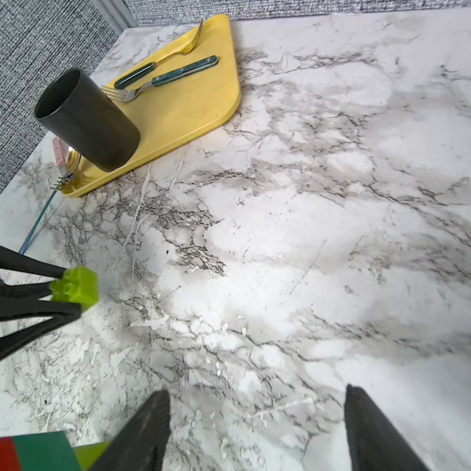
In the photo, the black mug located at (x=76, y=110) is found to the left of the gripper.
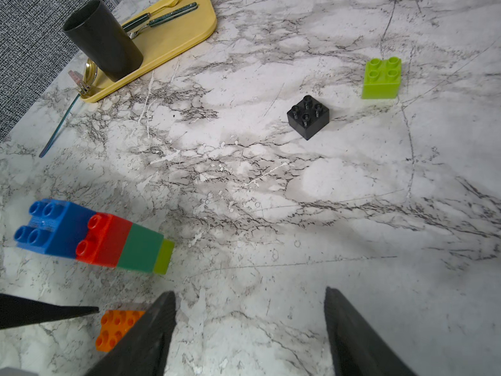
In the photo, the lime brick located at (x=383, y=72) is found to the right of the gripper.
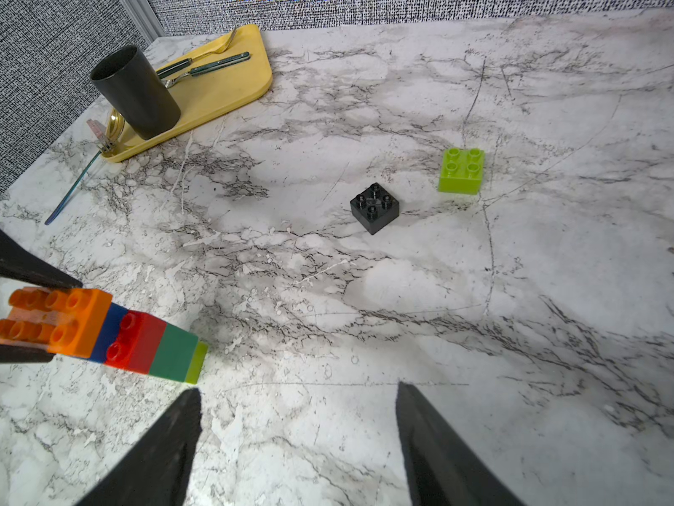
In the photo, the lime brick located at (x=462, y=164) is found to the right of the gripper.
